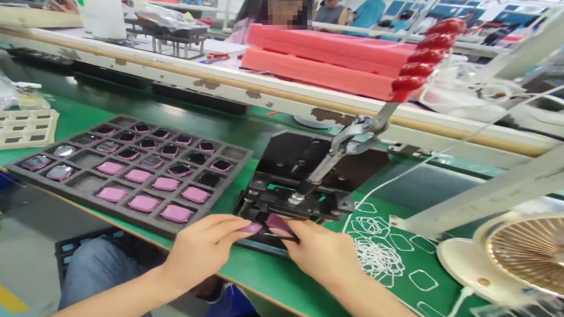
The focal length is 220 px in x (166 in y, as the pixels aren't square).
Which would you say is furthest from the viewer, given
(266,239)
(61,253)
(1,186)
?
(1,186)

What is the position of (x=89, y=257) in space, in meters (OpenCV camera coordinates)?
(-0.411, 0.284, 0.344)

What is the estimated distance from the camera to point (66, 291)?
28.0cm

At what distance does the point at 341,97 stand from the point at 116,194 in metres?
0.451

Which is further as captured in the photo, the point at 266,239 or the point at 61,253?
the point at 61,253

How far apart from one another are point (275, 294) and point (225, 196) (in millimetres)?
240

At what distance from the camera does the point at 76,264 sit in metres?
0.324

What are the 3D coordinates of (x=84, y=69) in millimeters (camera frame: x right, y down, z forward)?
(-910, -577, 904)

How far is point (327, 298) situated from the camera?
1.124 feet

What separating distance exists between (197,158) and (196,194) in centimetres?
14.7

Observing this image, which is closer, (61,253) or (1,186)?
(61,253)

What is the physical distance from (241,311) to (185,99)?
1.047 m

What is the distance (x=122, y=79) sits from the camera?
2.906 ft

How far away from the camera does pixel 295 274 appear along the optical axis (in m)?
0.357

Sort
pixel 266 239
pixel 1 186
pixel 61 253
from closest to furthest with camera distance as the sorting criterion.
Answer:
pixel 266 239 → pixel 61 253 → pixel 1 186

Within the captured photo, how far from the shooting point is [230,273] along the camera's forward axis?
318 mm

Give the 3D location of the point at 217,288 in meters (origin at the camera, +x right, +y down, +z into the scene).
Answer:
(-0.204, 0.598, 0.659)

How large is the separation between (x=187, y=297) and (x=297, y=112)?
83.3cm

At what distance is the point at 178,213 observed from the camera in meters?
0.342

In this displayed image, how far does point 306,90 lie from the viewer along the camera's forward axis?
43.6cm

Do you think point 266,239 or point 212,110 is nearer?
point 266,239

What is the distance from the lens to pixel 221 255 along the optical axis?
0.265 metres

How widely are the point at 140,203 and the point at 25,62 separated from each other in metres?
1.474
